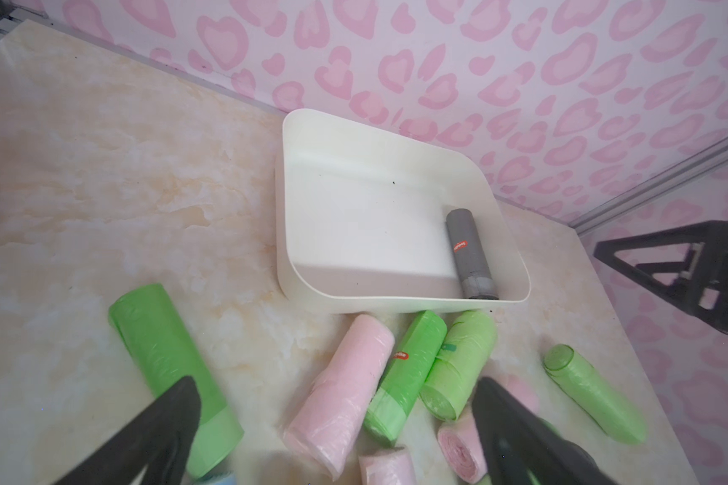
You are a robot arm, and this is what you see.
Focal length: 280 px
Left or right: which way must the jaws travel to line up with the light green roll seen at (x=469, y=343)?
right

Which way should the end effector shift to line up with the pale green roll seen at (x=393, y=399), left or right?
right

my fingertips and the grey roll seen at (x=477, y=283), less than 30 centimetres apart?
no

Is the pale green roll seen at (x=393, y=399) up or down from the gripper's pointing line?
down

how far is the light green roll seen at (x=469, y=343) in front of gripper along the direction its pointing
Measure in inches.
7.4 inches

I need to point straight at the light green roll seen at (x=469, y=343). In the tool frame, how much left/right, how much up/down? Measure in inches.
6.4 inches to the right, 7.2 inches down

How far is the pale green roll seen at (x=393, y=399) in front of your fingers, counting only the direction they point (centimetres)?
12.0 centimetres

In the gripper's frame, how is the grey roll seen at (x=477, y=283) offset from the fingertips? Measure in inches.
8.1 inches to the right, 6.3 inches down, 10.7 inches forward

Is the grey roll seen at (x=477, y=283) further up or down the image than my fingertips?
up

